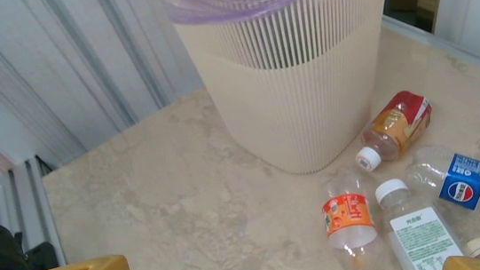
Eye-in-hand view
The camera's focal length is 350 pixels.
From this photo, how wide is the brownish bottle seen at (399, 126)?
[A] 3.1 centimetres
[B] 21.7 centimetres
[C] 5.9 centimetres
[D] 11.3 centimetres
[C]
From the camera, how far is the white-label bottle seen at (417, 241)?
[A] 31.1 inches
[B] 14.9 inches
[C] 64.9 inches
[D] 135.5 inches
[B]
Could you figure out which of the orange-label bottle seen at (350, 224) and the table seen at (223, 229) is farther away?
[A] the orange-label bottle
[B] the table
[B]
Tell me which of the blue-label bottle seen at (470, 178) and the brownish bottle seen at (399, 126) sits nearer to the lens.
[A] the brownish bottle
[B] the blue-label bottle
[B]
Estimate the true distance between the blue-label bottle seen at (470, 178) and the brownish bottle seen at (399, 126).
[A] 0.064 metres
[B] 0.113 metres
[B]
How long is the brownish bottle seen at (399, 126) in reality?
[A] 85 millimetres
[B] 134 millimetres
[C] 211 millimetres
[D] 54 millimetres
[B]
